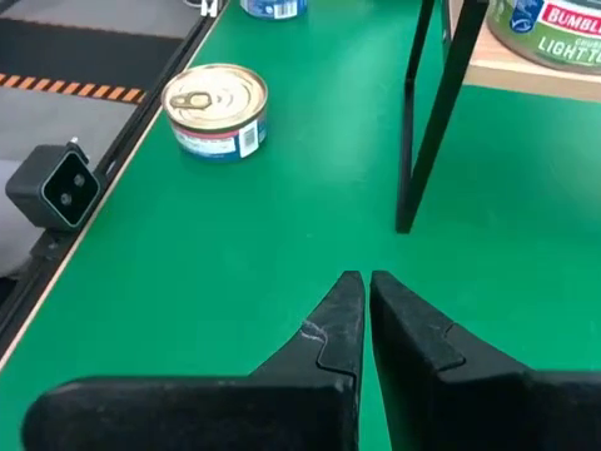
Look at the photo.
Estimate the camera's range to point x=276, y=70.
Approximately 0.445 m.
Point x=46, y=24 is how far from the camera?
Approximately 2.043 m.
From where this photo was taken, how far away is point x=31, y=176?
Approximately 0.282 m.
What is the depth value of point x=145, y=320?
Approximately 0.276 m.
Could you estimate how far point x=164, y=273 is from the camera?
Approximately 0.298 m.
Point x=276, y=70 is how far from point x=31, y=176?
Approximately 0.260 m.
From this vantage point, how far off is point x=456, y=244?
Approximately 0.308 m.
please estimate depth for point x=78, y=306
Approximately 0.284 m.
